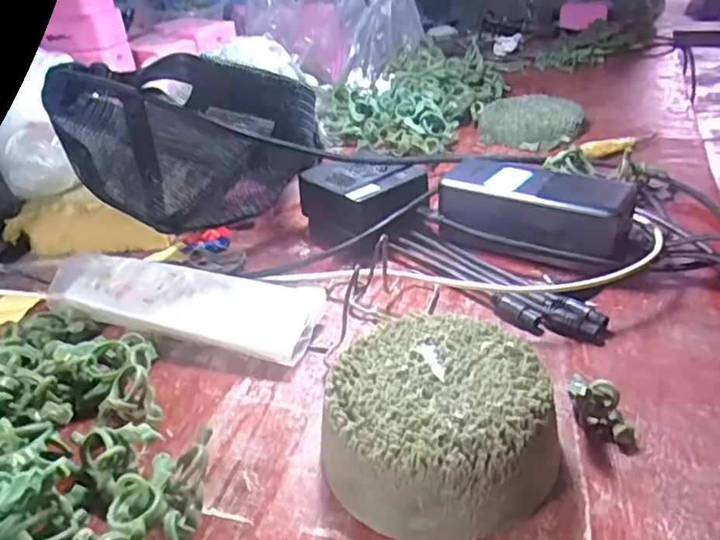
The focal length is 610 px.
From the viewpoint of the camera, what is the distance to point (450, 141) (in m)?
0.62

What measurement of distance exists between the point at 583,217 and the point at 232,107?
234 mm

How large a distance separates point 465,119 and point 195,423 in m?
0.47

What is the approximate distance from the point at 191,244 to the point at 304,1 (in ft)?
1.35

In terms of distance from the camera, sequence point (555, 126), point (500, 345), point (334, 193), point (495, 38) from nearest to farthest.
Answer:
point (500, 345) → point (334, 193) → point (555, 126) → point (495, 38)

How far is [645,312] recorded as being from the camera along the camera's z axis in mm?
378

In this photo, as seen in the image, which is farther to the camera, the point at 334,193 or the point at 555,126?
the point at 555,126

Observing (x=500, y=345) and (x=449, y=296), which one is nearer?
(x=500, y=345)

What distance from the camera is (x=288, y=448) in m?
0.31

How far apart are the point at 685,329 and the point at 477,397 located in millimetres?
172

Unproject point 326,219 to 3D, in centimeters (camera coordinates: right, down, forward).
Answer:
(-2.6, -3.8, 47.0)

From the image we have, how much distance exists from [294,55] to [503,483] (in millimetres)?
595

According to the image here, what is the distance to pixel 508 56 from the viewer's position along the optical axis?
0.90 meters

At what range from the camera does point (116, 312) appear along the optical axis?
15.22 inches

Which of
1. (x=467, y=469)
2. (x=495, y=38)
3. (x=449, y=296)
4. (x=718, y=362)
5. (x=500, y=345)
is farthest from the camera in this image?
(x=495, y=38)

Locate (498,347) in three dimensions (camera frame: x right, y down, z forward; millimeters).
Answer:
(65, 37, 289)

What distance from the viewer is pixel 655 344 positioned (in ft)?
1.15

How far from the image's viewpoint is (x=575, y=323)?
36.3 centimetres

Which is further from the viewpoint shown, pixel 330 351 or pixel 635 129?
pixel 635 129

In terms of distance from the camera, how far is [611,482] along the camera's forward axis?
0.28 m

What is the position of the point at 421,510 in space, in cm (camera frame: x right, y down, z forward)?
(2.5, 9.8, 24.9)

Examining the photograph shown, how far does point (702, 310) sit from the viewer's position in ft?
1.22

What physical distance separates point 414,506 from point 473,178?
0.26 meters
